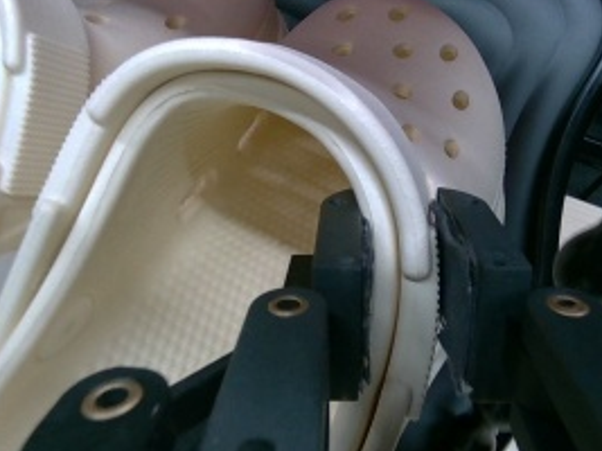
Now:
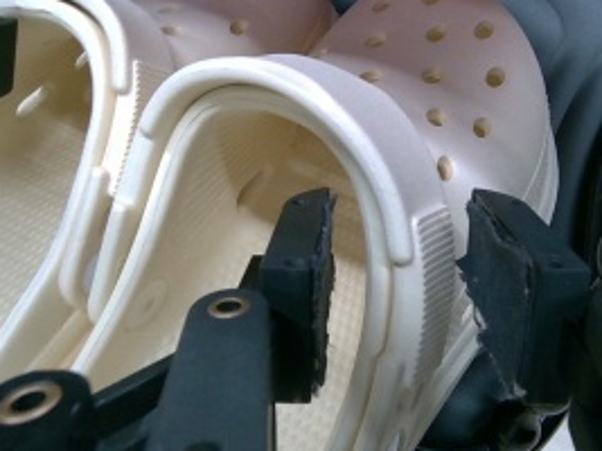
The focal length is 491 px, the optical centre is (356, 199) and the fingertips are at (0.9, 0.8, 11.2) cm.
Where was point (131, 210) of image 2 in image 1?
[64, 211]
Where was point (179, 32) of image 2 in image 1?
[106, 22]
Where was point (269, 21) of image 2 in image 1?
[209, 18]
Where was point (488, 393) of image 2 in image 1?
[444, 406]
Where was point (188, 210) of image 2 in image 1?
[130, 215]
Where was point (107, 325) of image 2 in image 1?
[16, 351]
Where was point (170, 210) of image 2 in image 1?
[112, 213]
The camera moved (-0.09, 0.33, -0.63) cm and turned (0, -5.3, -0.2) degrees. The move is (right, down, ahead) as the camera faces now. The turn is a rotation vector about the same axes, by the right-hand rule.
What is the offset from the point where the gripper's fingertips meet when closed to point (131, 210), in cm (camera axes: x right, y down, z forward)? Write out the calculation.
Same point in image 1: (64, 211)
Lens distortion: too large to triangulate
Depth by eye ≈ 13.0 cm
Right of the camera = (x − centre x) × depth / focal length = (131 − 356) × 13.0 / 491 = -6.0 cm
Down from the camera = (y − centre y) × depth / focal length = (210 − 199) × 13.0 / 491 = 0.3 cm
Offset = (right, down, depth) − fingertips = (-6.0, 0.3, 13.0) − (0.9, 0.8, 11.2) = (-6.9, -0.5, 1.8) cm
If I closed now, would that point be between the fingertips? no
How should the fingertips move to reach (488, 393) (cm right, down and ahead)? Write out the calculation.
Same point in image 1: (444, 406)
Lens distortion: small
Corrected for the turn = (444, 406) rotated by (0, 5.3, 0.2) degrees = (491, 411)
Parallax in y = 411 − 393 = 18 px
Pixels from centre = 411 − 199 = 212 px
Depth = (focal length × move down − pixels from centre × move ahead) / parallax = (491 × 0.33 − 212 × (-0.63)) / 18 = (162.03 − (-133.56)) / 18 = 295.59 / 18 = 16.4 cm
Right of the camera = (x − centre x) × depth / focal length = (488 − 356) × 16.4 / 491 = 4.4 cm
Down from the camera = (y − centre y) × depth / focal length = (393 − 199) × 16.4 / 491 = 6.5 cm
Offset = (right, down, depth) − fingertips = (4.4, 6.5, 16.4) − (0.9, 0.8, 11.2) = (3.5, 5.7, 5.2) cm
If I closed now, would that point be between the fingertips? no
